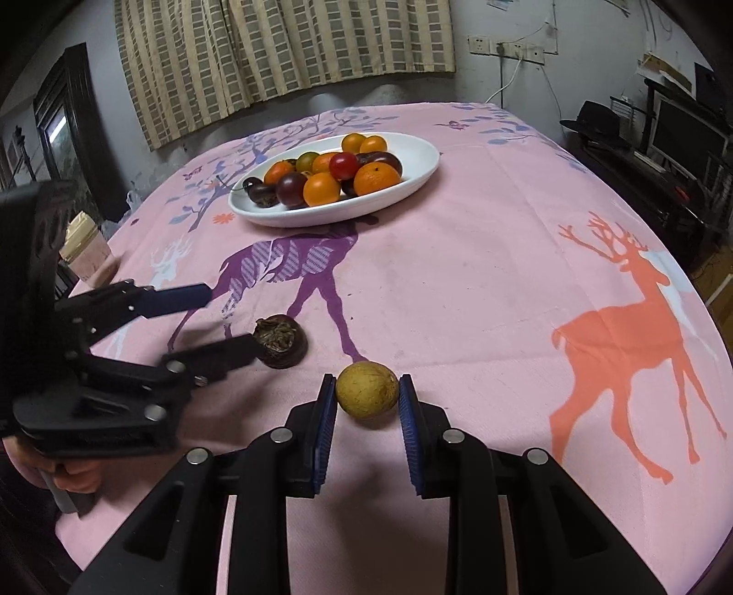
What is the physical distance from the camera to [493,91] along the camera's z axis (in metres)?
0.812

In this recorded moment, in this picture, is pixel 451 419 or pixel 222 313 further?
pixel 222 313

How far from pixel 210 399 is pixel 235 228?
0.709 ft

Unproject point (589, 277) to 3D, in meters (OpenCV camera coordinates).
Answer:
(0.170, -0.027, 0.166)

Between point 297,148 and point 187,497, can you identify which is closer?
point 187,497

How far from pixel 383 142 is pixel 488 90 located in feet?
3.158

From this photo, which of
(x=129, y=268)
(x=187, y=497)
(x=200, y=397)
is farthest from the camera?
(x=129, y=268)

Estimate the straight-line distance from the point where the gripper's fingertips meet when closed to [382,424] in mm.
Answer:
22

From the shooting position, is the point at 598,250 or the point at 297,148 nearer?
the point at 598,250

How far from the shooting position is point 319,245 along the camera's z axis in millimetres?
239

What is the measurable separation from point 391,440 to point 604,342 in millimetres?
147

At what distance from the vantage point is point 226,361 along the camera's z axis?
0.123 metres

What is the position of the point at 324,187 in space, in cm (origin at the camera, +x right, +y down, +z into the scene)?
(-4.3, -12.0, 25.2)

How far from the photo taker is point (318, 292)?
208 mm

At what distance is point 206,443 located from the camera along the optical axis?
0.453ft

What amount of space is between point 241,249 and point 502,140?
0.410 metres

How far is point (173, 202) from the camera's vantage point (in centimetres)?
43.2

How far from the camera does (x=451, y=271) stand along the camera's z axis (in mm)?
197

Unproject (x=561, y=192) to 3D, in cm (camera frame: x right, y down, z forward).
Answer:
(21.4, -13.3, 23.8)

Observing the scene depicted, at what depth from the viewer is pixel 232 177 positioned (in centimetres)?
43.2

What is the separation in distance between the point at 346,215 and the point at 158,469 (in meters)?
0.248

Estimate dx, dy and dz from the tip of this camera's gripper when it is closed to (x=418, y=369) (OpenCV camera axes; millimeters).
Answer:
(27, -5, 23)

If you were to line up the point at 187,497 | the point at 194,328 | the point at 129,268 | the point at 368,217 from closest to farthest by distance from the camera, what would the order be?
the point at 187,497, the point at 194,328, the point at 368,217, the point at 129,268

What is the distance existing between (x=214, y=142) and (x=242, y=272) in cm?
124.7

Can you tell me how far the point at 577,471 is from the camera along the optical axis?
0.309ft

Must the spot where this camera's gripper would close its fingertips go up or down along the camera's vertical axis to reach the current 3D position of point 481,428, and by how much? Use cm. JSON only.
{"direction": "down", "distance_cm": 2.1}

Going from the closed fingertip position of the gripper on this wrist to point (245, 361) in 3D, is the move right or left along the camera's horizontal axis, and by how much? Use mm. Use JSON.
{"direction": "left", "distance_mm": 65}
